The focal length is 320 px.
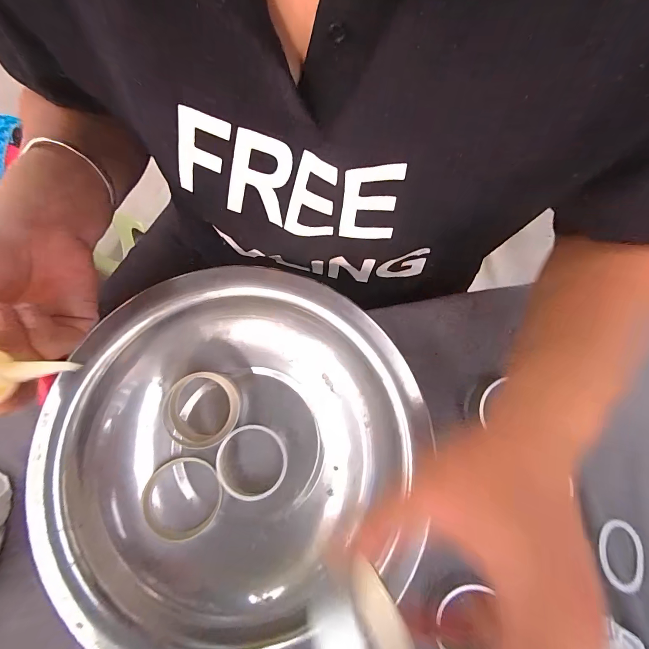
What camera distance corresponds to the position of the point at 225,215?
24.7 cm

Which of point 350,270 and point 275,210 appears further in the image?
point 350,270

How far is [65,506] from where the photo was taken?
24.1 cm

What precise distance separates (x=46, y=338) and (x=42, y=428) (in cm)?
11.1

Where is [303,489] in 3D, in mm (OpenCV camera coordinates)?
(-21, 151, 294)

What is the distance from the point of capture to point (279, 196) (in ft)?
0.778

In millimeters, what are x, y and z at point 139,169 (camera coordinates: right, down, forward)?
(-196, -164, 330)

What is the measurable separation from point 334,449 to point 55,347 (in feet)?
0.768

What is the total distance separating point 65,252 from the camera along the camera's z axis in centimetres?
21.3

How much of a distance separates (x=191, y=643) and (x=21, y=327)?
247 mm

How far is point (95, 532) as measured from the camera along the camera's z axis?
0.793 ft

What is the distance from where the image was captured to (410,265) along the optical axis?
312mm

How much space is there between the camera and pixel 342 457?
0.299 m

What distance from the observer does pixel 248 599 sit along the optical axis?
0.246m

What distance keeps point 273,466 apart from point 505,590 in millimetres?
225

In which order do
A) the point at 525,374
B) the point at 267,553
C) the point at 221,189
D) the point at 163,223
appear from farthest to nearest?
the point at 163,223 > the point at 267,553 > the point at 221,189 > the point at 525,374

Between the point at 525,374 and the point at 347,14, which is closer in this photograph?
the point at 347,14

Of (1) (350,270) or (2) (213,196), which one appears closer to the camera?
(2) (213,196)

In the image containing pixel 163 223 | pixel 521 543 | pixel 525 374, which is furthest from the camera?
pixel 163 223

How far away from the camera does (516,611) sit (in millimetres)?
118

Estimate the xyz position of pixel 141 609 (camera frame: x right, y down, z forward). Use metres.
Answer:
(-0.137, 0.212, 0.232)

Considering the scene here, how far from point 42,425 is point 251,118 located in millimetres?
282

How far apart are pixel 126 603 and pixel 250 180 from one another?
0.325m
